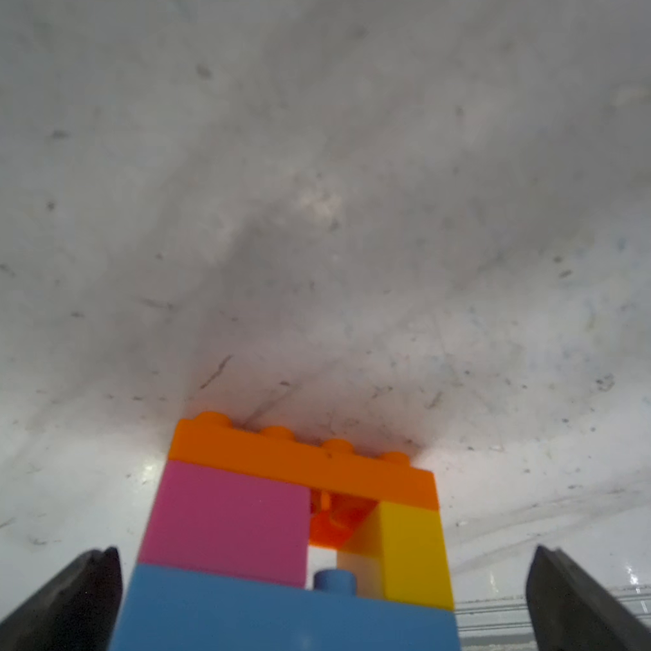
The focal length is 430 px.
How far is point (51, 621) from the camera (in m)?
0.07
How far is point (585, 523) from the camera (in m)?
0.14
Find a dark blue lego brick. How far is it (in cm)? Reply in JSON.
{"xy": [215, 643], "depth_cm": 7.4}
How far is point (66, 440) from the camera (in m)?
0.12
